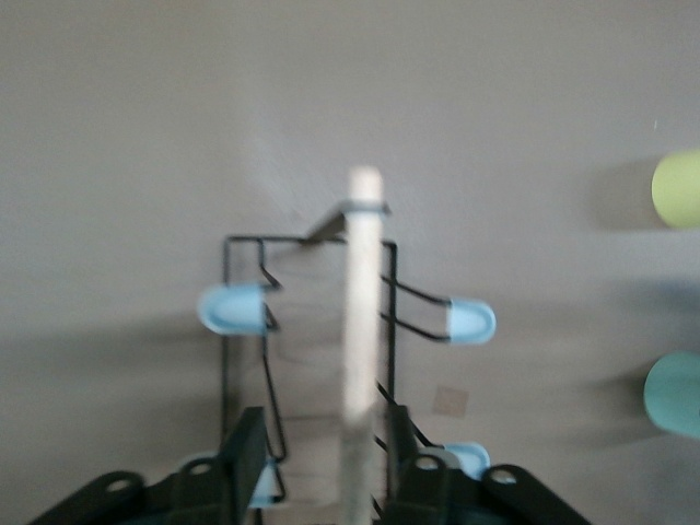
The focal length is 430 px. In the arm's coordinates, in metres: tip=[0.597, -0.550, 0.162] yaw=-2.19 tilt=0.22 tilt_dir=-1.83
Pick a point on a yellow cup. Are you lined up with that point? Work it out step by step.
Yellow cup: at (676, 175)
Spot straight below the gripper: (295, 345)
Gap right in the image ≈ 0.346 m
Gap up in the image ≈ 0.138 m
Image right, in the arm's axes = (cos(yaw), sin(yaw)) = (cos(-2.19), sin(-2.19)) = (-0.580, -0.814)
Image up, in the arm's axes = (-sin(yaw), cos(yaw)) = (0.814, -0.580)
Move = gap right · image right + gap up · image up = 0.346 · (-0.580, -0.814) + 0.138 · (0.814, -0.580) = (-0.088, -0.362) m
Goal = tip + move = (0.597, -0.550) + (-0.088, -0.362) = (0.509, -0.912) m
Length of the move = √((-0.088)² + (-0.362)²) = 0.373 m
Lined up (within 0.02 m)? 0.373 ≥ 0.02, so no
